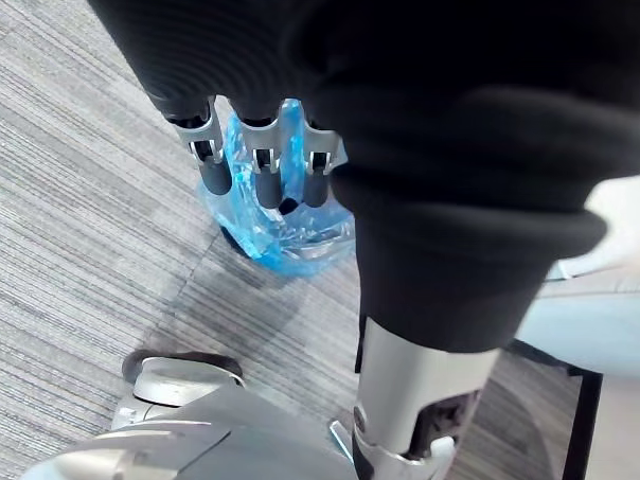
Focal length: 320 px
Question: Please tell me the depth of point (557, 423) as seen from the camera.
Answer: ~28.6 in

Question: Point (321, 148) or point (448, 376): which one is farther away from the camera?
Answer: point (321, 148)

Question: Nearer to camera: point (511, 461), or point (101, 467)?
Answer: point (101, 467)

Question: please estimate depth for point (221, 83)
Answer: ~3.5 in

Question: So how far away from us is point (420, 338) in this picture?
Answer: ~2.5 in

